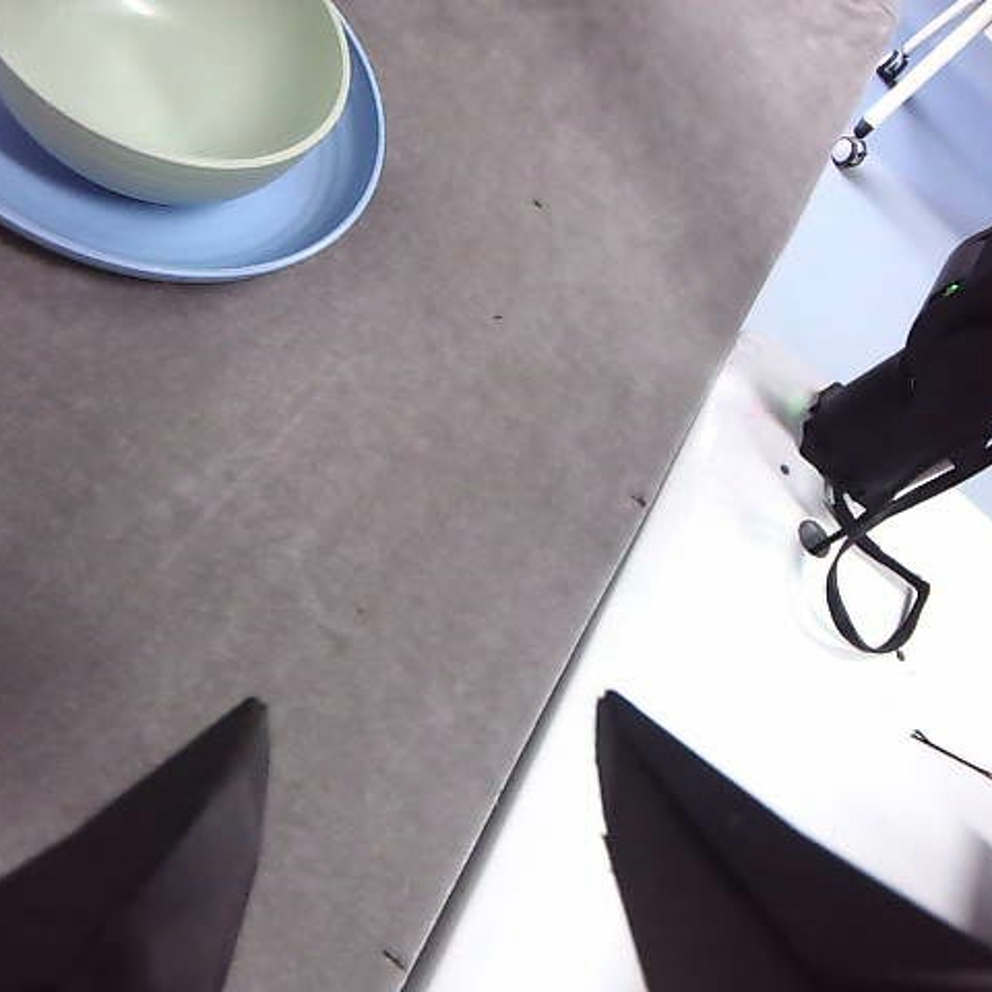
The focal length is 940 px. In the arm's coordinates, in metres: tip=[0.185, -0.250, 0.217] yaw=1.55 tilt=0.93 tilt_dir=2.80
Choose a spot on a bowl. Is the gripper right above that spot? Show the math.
Bowl: pixel (174, 102)
Going straight down, the gripper lands at: (183, 892)
Offset right in the picture ≈ -0.044 m
Offset up in the picture ≈ 0.305 m
Picture right, in the arm's axes = (cos(yaw), sin(yaw)) = (cos(1.55), sin(1.55)) = (0.021, 1.000)
Picture up, in the arm's axes = (-sin(yaw), cos(yaw)) = (-1.000, 0.021)
Move = offset right × picture right + offset up × picture up = -0.044 × (0.021, 1.000) + 0.305 × (-1.000, 0.021) = (-0.306, -0.038) m
New position = tip + move = (0.185, -0.250) + (-0.306, -0.038) = (-0.121, -0.288) m
Distance to move = √((-0.306)² + (-0.038)²) = 0.308 m
Lined up (within 0.02 m)? 0.308 ≥ 0.02, so no
